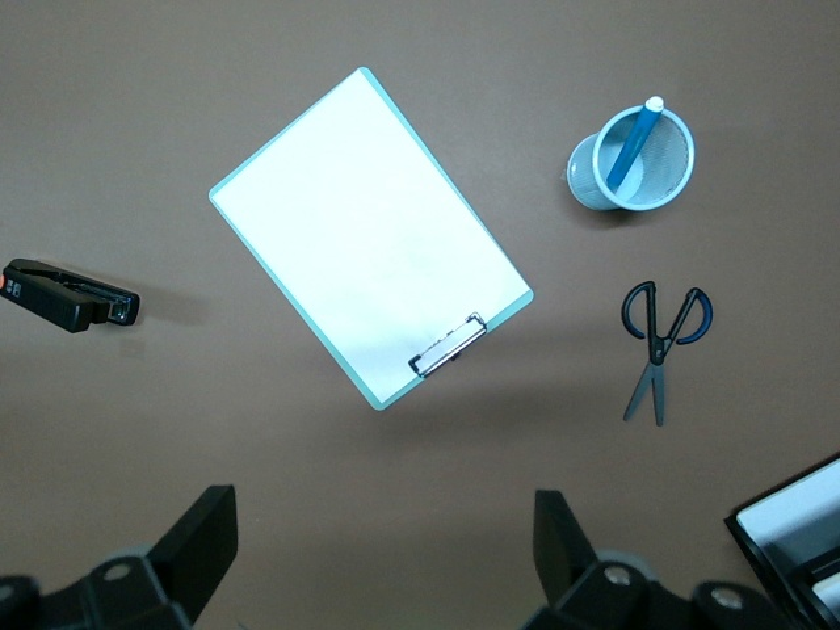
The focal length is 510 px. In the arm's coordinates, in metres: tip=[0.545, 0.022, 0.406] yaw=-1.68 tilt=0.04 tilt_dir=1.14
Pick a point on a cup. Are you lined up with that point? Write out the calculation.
Cup: pixel (591, 171)
Where the gripper would land: (424, 333)
Offset right in the image ≈ 0.155 m
Offset up in the image ≈ 0.159 m
Image right, in the arm's axes = (cos(yaw), sin(yaw)) = (cos(-1.68), sin(-1.68)) = (-0.109, -0.994)
Image up, in the arm's axes = (-sin(yaw), cos(yaw)) = (0.994, -0.109)
Move = offset right * image right + offset up * image up = 0.155 * (-0.109, -0.994) + 0.159 * (0.994, -0.109) = (0.141, -0.171) m
New position = tip + move = (0.545, 0.022) + (0.141, -0.171) = (0.686, -0.149) m
Distance to move = sqrt(0.141^2 + (-0.171)^2) = 0.222 m
Lined up (within 0.02 m)? 0.222 >= 0.02, so no
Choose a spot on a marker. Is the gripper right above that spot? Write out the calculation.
Marker: pixel (635, 143)
Where the gripper would land: (424, 333)
Offset right in the image ≈ 0.194 m
Offset up in the image ≈ 0.182 m
Image right, in the arm's axes = (cos(yaw), sin(yaw)) = (cos(-1.68), sin(-1.68)) = (-0.109, -0.994)
Image up, in the arm's axes = (-sin(yaw), cos(yaw)) = (0.994, -0.109)
Move = offset right * image right + offset up * image up = 0.194 * (-0.109, -0.994) + 0.182 * (0.994, -0.109) = (0.160, -0.213) m
New position = tip + move = (0.545, 0.022) + (0.160, -0.213) = (0.705, -0.191) m
Distance to move = sqrt(0.160^2 + (-0.213)^2) = 0.266 m
Lined up (within 0.02 m)? 0.266 >= 0.02, so no
